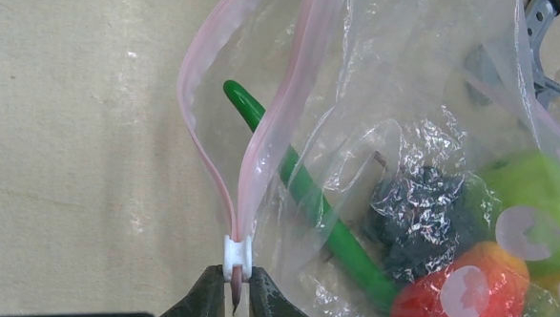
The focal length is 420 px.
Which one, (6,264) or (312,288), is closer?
(6,264)

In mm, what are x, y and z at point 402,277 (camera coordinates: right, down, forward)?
(68, 67, 238)

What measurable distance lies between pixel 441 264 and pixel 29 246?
0.214m

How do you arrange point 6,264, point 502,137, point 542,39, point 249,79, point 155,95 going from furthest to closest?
point 542,39, point 502,137, point 249,79, point 155,95, point 6,264

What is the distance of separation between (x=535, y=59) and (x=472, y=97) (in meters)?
0.092

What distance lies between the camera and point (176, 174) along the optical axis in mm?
228

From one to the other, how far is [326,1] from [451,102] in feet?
0.570

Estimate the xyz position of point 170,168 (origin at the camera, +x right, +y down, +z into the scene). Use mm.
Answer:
(-61, 6, 227)

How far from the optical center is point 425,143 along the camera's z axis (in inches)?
10.77

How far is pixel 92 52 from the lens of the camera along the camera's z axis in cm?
21.8

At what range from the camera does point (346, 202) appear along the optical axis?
0.829 ft

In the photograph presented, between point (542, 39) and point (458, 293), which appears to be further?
point (542, 39)

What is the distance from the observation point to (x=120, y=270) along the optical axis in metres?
0.208

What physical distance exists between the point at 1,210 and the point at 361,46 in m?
0.232

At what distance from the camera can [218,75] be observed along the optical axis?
24.6 cm

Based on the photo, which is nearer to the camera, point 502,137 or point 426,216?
point 426,216

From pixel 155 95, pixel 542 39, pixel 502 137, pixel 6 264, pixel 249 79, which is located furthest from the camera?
pixel 542 39

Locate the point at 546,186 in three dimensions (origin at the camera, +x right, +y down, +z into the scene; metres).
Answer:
(0.148, 0.016, 0.243)

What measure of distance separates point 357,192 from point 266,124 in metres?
0.112

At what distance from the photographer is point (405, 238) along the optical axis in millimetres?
239

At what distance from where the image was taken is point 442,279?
7.91 inches

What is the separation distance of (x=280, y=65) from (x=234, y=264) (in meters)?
0.160

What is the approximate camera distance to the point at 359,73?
0.278m
